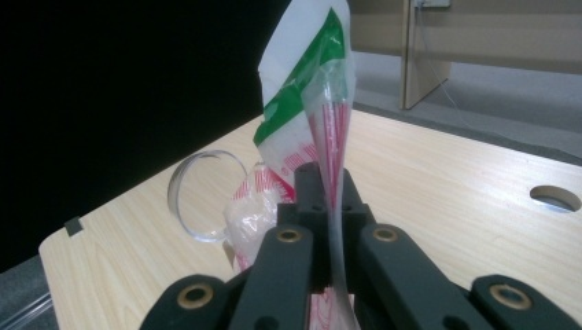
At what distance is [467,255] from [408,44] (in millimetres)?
1443

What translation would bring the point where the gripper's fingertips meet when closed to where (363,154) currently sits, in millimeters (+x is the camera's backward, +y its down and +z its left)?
(-394, -24, -114)

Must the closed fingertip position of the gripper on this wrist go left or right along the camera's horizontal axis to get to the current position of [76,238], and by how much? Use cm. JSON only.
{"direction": "left", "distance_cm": 34.8}

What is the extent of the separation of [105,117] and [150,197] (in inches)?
15.54

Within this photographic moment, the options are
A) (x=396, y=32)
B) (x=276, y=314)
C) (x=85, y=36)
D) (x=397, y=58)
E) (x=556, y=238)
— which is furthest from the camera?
(x=397, y=58)

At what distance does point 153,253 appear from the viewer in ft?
1.36

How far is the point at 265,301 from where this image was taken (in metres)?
0.05

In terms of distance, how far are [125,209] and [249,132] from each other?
0.28m

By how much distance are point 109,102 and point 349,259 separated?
86.5 cm

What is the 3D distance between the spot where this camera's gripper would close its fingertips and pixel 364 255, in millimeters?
48

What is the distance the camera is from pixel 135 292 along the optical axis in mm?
368

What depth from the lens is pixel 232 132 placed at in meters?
0.65

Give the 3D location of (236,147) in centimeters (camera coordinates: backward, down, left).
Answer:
(-60.0, -3.4, 10.7)

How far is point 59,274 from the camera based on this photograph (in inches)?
16.39

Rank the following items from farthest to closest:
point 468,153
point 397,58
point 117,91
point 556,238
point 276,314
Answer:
point 397,58, point 117,91, point 468,153, point 556,238, point 276,314

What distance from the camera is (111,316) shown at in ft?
1.14

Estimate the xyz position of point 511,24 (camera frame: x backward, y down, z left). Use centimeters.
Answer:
(-120.4, -57.2, -89.9)

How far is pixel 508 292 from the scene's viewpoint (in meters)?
0.06

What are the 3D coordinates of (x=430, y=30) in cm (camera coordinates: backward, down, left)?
(-142.7, -64.3, -67.4)

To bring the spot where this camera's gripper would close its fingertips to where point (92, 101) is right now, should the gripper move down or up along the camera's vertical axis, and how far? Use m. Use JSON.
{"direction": "up", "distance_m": 0.167}

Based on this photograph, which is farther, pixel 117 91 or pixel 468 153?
pixel 117 91

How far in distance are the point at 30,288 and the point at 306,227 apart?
165.3cm

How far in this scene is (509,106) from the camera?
155.6 cm

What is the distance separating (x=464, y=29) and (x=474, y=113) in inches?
17.81

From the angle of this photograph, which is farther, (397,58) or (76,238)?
(397,58)

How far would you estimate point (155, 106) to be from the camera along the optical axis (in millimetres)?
849

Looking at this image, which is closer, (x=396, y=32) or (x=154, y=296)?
(x=154, y=296)
